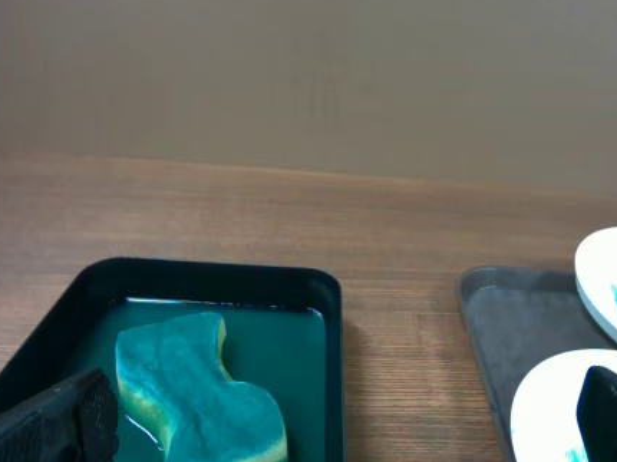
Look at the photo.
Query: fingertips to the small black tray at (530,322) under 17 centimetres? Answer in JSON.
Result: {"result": false}
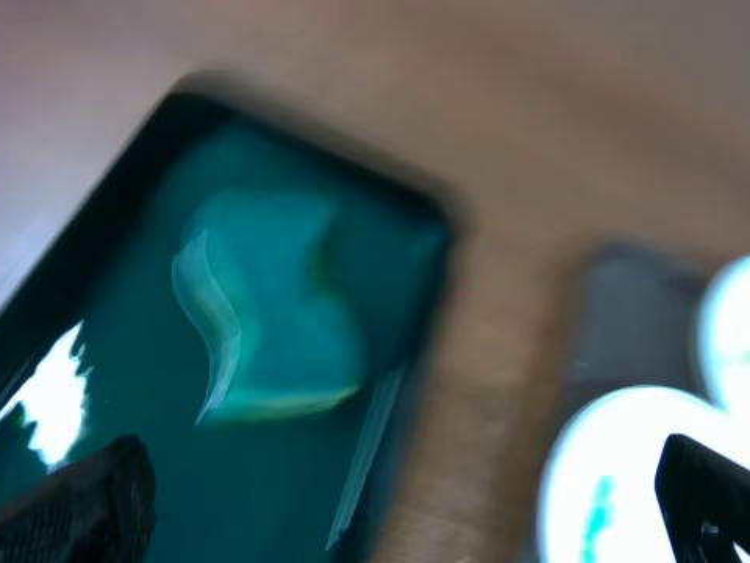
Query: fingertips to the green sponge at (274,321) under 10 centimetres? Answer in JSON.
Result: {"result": false}
